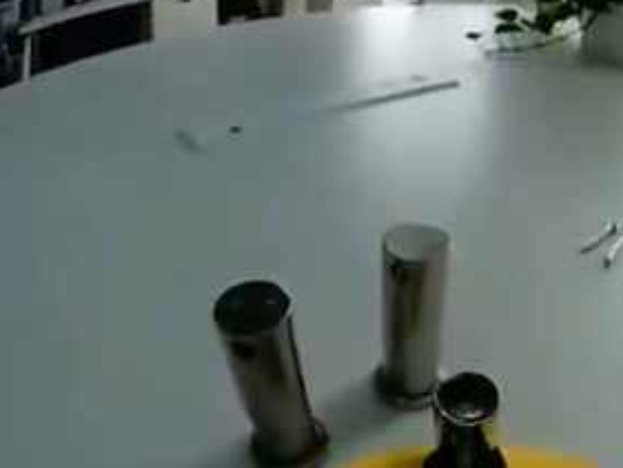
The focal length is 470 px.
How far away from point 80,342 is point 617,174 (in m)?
0.36

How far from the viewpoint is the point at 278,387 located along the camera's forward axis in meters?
0.12

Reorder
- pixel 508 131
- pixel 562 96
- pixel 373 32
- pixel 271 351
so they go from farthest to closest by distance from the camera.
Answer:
1. pixel 373 32
2. pixel 562 96
3. pixel 508 131
4. pixel 271 351

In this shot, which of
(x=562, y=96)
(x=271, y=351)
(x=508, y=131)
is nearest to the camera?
(x=271, y=351)

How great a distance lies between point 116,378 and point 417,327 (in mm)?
127

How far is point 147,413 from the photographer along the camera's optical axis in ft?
0.54

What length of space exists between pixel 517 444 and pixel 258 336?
9.8 cm

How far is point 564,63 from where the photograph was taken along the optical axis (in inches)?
23.62

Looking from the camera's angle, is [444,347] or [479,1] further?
[479,1]

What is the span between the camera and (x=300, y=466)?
138 millimetres

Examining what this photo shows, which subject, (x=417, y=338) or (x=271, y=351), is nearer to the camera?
(x=271, y=351)

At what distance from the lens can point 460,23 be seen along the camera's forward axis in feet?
2.82

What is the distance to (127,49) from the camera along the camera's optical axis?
2.536 ft

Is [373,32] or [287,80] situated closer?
[287,80]

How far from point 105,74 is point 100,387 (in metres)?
0.58

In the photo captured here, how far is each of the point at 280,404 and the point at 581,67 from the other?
26.76 inches

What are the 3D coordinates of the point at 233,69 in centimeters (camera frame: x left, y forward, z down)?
(10.5, 55.7, -19.9)

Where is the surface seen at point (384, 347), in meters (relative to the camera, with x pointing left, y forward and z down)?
(-0.024, 0.152, 0.038)

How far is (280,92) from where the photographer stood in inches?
18.44

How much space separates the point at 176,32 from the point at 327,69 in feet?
7.74

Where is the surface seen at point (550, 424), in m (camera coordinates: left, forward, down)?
(-0.081, 0.140, 0.069)

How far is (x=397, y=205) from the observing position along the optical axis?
0.885 feet

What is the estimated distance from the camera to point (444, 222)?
25.1 cm
